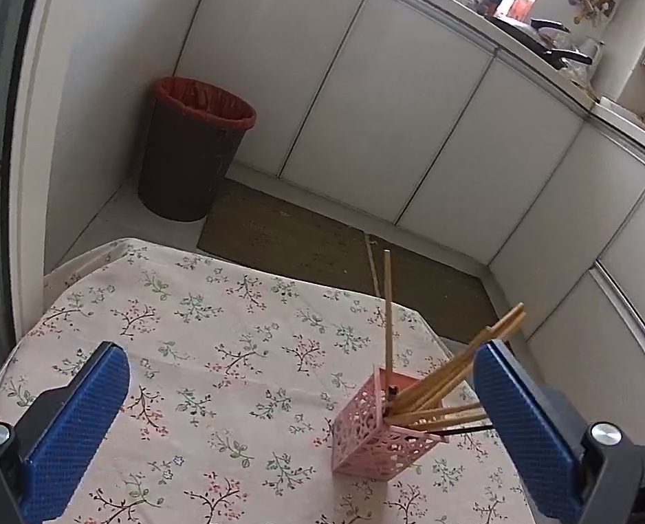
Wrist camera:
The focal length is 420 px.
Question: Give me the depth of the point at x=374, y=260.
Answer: 130.2 cm

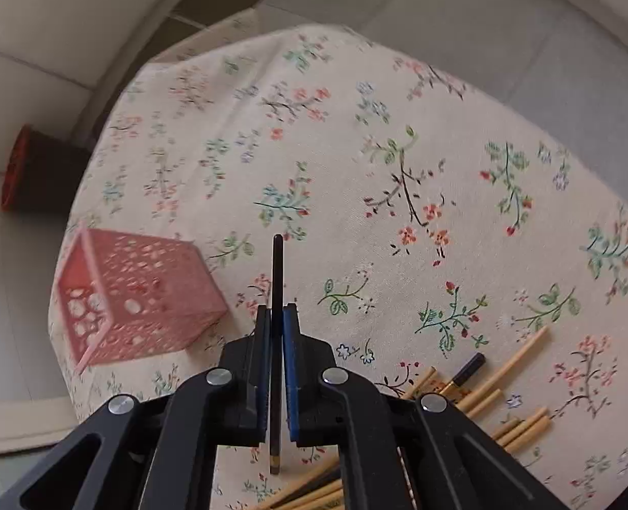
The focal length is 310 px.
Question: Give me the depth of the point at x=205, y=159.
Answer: 23.6 cm

